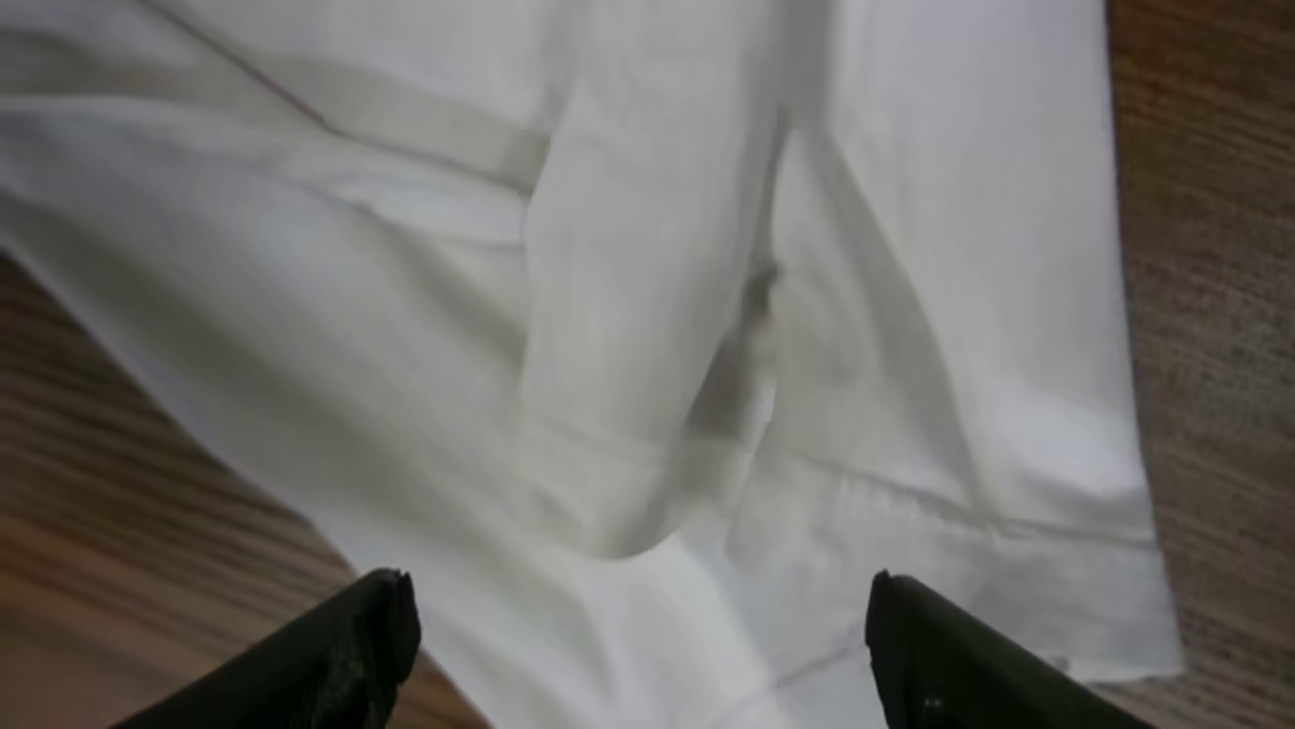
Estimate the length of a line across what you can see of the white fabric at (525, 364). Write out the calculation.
Physical size ≈ 25.3 cm
Endpoints: (124, 364), (1128, 364)
Size in pixels = 1128 - 124 = 1004 px
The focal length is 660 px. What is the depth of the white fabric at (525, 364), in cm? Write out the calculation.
Depth = focal length · physical size / size in pixels = 660 · 25.3 / 1004 = 16.6 cm
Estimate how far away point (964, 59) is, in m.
0.128
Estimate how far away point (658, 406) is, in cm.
16.4
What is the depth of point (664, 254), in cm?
15.3
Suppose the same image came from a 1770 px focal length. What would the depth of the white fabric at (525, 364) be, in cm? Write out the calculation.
Depth = focal length · physical size / size in pixels = 1770 · 25.3 / 1004 = 44.6 cm
